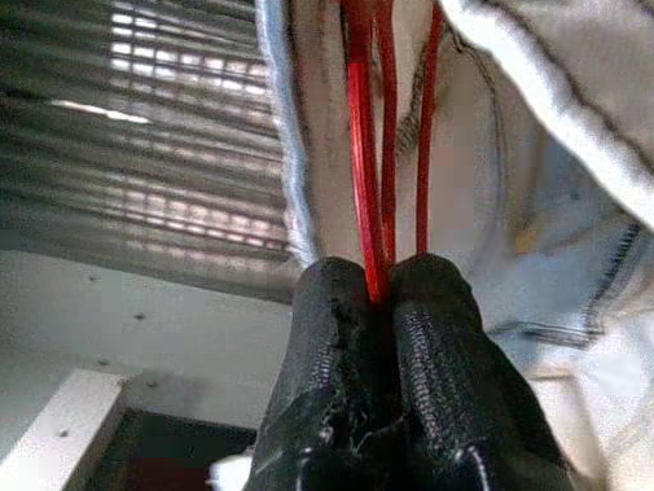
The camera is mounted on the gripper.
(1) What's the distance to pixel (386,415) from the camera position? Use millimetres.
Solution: 63
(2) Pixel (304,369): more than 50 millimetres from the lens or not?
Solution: Yes
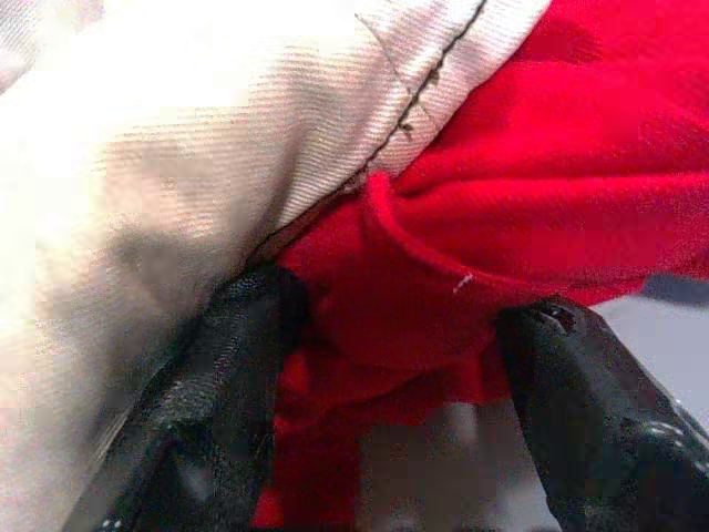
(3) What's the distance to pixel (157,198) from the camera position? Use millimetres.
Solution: 62
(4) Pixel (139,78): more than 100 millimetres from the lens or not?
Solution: No
